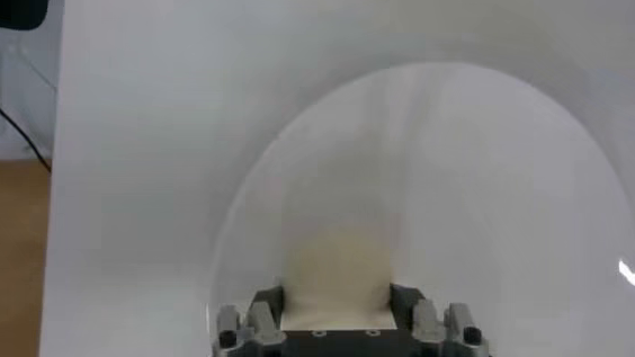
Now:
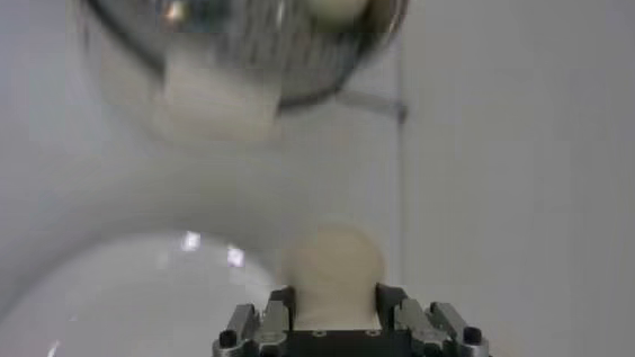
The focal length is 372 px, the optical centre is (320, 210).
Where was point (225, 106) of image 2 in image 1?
out of view
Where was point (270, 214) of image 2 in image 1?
[588, 63]
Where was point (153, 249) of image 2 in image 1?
[432, 100]
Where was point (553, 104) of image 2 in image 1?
out of view
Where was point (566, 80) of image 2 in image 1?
out of view
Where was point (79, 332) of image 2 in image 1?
[335, 217]
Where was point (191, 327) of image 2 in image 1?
[478, 229]
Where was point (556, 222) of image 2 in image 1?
out of view
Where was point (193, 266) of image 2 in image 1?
[484, 133]
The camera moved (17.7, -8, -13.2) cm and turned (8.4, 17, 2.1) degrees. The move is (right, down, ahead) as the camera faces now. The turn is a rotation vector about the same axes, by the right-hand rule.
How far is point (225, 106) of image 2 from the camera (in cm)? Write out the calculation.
Same point in image 1: out of view, so can't triangulate
Estimated depth ~ 26.9 cm
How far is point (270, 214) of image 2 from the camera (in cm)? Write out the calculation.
Same point in image 1: (588, 63)
Lens distortion: small
Corrected for the turn = (588, 63) rotated by (-8.4, -17, -2.1) degrees = (436, 133)
Shift in x = 436 - 270 = 166 px
Pixels from centre = 436 - 320 = 116 px
Depth = (focal length * move right - pixels from centre * move ahead) / shift = (372 * 17.7 - 116 * (-13.2)) / 166 = (6584.4 - (-1531.2)) / 166 = 8115.6 / 166 = 48.9 cm
